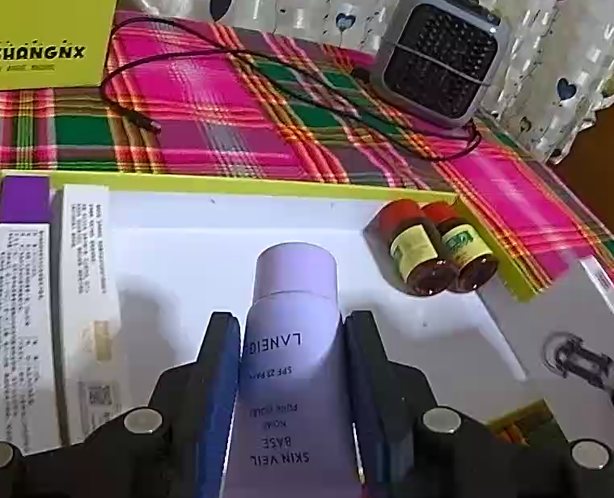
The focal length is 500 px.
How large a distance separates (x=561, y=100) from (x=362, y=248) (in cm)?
92.8

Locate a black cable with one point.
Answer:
(235, 52)

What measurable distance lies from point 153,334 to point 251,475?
4.72 inches

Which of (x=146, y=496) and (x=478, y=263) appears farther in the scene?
(x=478, y=263)

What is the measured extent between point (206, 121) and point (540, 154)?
978 mm

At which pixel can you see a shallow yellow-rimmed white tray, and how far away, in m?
(217, 231), 0.260 m

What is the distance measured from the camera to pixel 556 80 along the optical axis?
970mm

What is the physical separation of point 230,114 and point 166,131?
0.065 meters

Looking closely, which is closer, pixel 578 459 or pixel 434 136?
pixel 578 459

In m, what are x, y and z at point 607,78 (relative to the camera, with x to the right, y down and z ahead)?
(0.699, -0.374, 0.945)

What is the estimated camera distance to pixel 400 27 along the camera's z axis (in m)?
0.450

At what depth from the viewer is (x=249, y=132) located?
0.355 meters

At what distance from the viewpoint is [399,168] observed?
1.291ft

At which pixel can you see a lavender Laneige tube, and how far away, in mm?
(290,397), 104 mm

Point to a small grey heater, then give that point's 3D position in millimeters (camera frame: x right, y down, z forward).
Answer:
[439,57], at (133, -186, 452)

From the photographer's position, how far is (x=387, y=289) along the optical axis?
0.280m

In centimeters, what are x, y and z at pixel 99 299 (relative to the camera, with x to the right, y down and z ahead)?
(-7.4, 1.9, 16.7)

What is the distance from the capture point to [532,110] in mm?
1039

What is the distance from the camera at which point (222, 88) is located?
39.0 cm

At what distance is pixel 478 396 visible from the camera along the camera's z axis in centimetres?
24.6

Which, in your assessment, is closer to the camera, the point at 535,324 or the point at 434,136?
the point at 535,324
